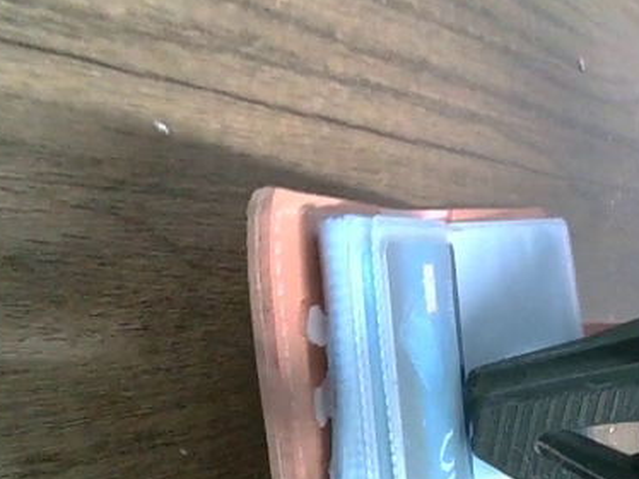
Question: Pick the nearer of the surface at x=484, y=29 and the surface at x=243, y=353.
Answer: the surface at x=243, y=353

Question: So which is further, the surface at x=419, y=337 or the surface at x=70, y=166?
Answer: the surface at x=419, y=337

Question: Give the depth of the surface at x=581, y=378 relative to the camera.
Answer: 5.8 inches

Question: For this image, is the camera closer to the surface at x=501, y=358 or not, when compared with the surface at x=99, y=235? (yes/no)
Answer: no

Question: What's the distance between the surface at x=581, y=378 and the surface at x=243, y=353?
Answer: 3.1 inches

